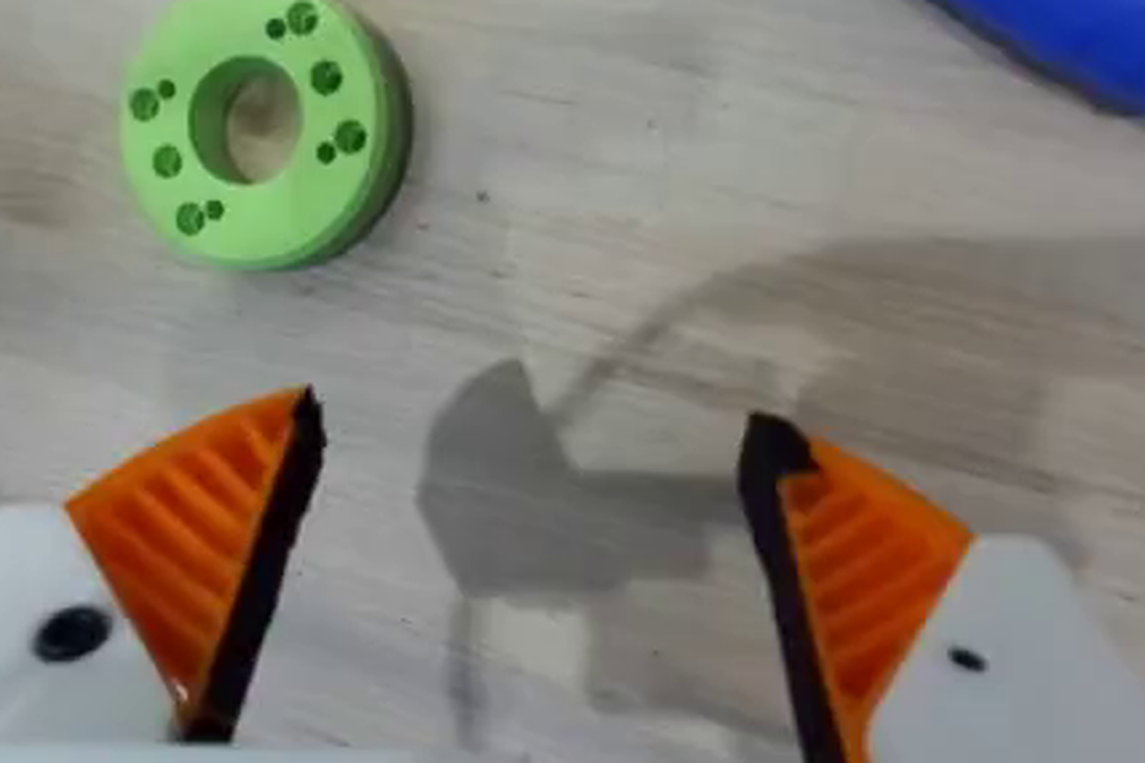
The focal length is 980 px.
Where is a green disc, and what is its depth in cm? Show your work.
Position in the image: (258, 28)
Edges: (121, 121), (410, 121)
Size in pixels = 410 − 121 = 289 px
Physical size ≈ 9.0 cm
Distance = focal length × physical size / size in pixels = 980 × 9.0 / 289 = 30.5 cm
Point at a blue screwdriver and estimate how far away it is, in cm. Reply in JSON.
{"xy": [1143, 1], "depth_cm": 21.5}
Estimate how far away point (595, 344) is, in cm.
29.0
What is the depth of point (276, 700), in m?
0.32
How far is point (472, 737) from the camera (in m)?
0.31
